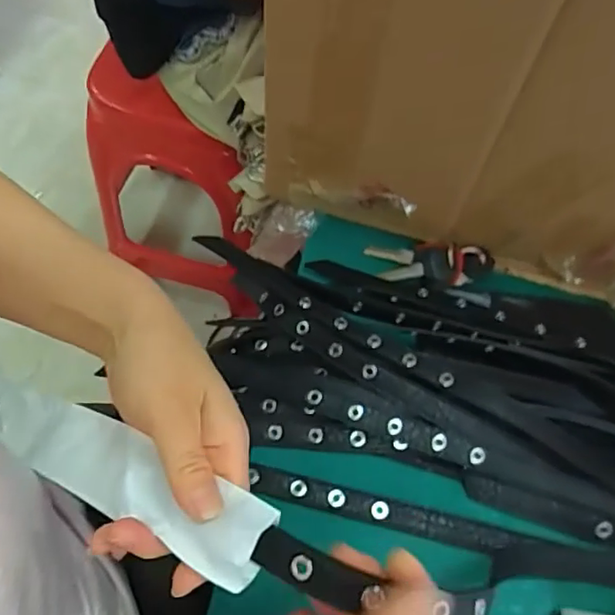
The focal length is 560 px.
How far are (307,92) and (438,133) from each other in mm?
98

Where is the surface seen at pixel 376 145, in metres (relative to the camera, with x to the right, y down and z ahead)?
(0.052, -0.121, 0.422)

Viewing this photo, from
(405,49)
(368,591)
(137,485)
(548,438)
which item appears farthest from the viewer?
(548,438)

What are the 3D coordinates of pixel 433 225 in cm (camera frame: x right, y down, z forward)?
(10.5, -6.8, 47.3)

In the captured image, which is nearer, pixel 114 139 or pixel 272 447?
pixel 272 447

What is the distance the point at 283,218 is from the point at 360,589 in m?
0.339

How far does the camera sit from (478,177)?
0.421m

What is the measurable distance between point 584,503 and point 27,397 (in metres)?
0.388

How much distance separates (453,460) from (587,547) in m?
0.106

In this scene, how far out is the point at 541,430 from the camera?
39.9cm

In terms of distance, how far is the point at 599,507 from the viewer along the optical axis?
384mm

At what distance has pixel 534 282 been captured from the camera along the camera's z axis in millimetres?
485

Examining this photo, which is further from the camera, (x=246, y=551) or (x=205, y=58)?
(x=205, y=58)

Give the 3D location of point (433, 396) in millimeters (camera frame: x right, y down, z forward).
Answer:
(89, 64, 401)

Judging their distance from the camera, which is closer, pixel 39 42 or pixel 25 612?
pixel 25 612

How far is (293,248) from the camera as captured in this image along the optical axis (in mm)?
502

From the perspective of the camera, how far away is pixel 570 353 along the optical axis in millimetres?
411

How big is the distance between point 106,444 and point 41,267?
0.106 meters

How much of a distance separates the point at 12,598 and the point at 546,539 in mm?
327

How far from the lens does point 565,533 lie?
388mm

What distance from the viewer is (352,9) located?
0.334 m

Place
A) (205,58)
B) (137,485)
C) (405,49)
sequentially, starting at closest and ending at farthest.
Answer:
(137,485)
(405,49)
(205,58)

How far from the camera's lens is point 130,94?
823mm
